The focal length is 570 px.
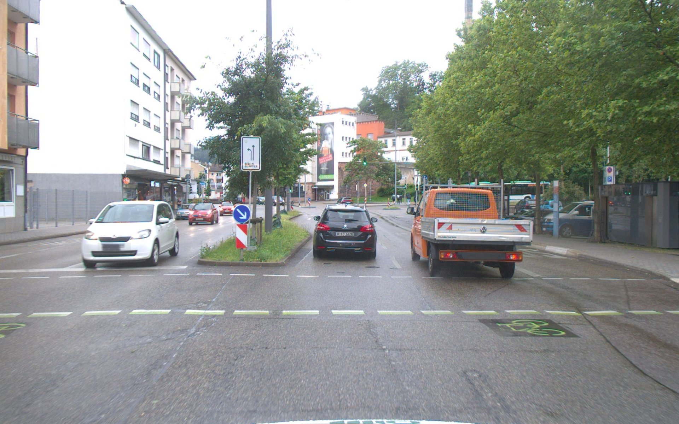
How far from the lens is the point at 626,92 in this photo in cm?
2072

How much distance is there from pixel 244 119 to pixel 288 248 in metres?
3.97

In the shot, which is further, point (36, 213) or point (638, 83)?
point (36, 213)

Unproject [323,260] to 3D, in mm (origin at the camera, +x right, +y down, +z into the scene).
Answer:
(-592, 1342, 15449)

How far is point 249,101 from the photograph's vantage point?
16396 mm

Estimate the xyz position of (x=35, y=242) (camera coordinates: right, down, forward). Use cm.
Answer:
(-1305, 138, 2408)

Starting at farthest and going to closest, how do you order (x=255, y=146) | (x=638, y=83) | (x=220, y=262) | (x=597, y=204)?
(x=597, y=204) → (x=638, y=83) → (x=255, y=146) → (x=220, y=262)

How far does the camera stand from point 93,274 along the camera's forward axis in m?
12.2

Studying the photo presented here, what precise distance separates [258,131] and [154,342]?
8.51 meters

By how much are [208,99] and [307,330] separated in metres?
9.91

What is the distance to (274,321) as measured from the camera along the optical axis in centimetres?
763

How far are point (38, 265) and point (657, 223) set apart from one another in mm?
23029

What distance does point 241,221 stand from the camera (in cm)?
1366

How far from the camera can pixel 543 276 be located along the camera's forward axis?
41.9 ft

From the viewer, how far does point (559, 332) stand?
7255mm

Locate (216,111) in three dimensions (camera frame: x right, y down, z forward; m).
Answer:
(-3.55, -2.57, 15.80)

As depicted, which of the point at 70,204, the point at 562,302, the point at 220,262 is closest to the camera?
the point at 562,302

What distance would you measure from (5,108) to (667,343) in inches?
1047

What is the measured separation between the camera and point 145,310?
819 centimetres

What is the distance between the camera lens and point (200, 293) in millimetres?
9627

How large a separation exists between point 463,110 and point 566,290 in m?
21.3

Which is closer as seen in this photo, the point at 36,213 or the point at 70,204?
the point at 36,213
